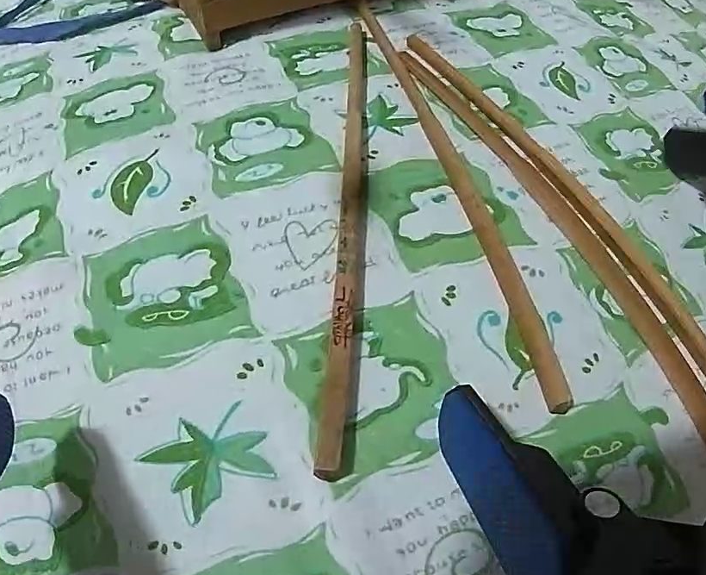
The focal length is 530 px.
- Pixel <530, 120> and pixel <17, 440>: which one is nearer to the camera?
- From the camera's viewpoint, the closer of pixel <530, 120> and pixel <17, 440> is pixel <17, 440>.
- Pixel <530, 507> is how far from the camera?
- In this image, the depth of pixel <530, 507> is roughly 0.083m.
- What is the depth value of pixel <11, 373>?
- As far as I can tell, pixel <11, 373> is 0.124m from the camera.
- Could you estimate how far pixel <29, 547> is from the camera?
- Relative to the camera, pixel <29, 547> sits at a depth of 0.100m.
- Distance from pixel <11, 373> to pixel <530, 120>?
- From pixel <530, 120> to pixel <11, 373> it is 0.204m.
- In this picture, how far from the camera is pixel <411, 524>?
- Pixel <411, 524> appears at a camera distance of 0.116m.
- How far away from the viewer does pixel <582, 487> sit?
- The range from the camera to pixel <582, 487> is 0.122m.
